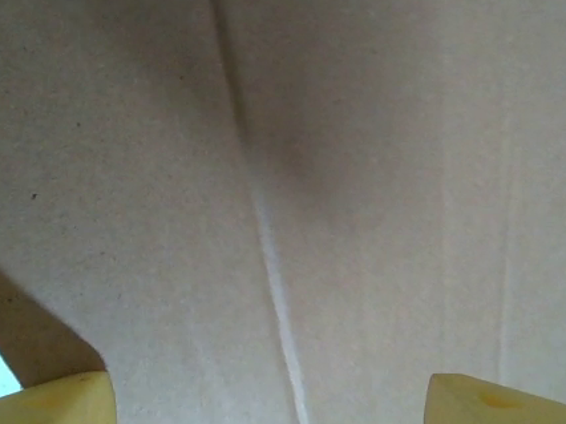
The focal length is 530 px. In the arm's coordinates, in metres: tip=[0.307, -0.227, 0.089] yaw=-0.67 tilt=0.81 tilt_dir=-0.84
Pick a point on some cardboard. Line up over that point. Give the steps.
Cardboard: at (281, 176)
Going straight down, the gripper lands at: (195, 337)
Gap right in the picture ≈ 0.024 m
Gap up in the picture ≈ 0.027 m
Picture right, in the arm's axes = (cos(yaw), sin(yaw)) = (cos(-0.67), sin(-0.67)) = (0.784, -0.621)
Picture up, in the arm's axes = (-sin(yaw), cos(yaw)) = (0.621, 0.784)
Move = gap right × picture right + gap up × picture up = 0.024 × (0.784, -0.621) + 0.027 × (0.621, 0.784) = (0.036, 0.006) m
Target = tip + move = (0.307, -0.227) + (0.036, 0.006) = (0.343, -0.221) m
Length of the move = √(0.036² + 0.006²) = 0.036 m
Lined up to begin with (within 0.02 m)? 0.036 ≥ 0.02, so no
